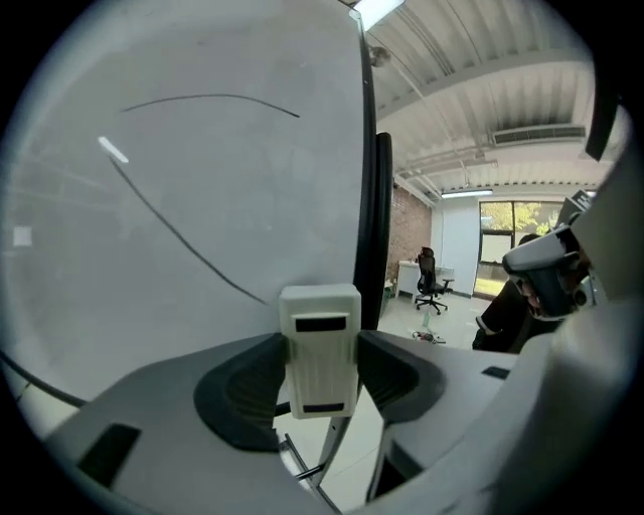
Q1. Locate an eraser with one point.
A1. (320, 337)

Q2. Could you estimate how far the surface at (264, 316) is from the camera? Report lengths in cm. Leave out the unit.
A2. 11.9

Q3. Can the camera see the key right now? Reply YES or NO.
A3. NO

